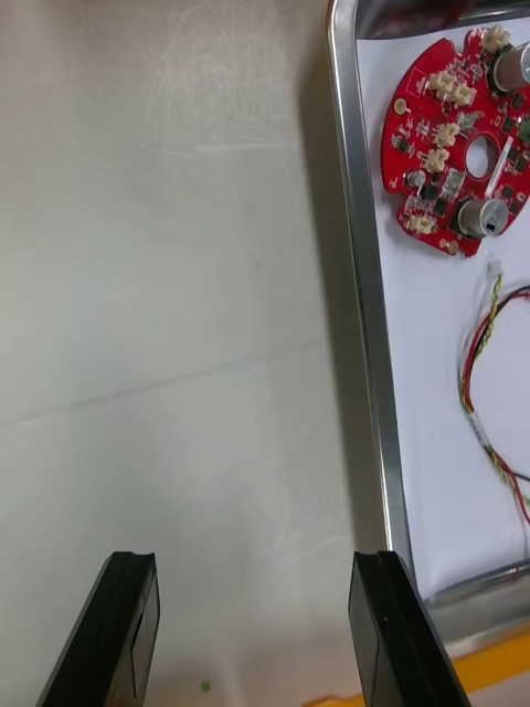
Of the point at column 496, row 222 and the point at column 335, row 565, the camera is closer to the point at column 496, row 222.
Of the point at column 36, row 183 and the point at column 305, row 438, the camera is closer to the point at column 36, row 183.
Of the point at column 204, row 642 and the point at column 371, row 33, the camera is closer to the point at column 371, row 33.
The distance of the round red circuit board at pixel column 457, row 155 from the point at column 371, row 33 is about sixty-four millimetres.
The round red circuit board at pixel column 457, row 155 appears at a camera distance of one hundred ninety-four millimetres.
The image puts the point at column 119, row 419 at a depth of two hundred four millimetres.
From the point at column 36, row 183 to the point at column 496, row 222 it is one hundred ninety-seven millimetres.
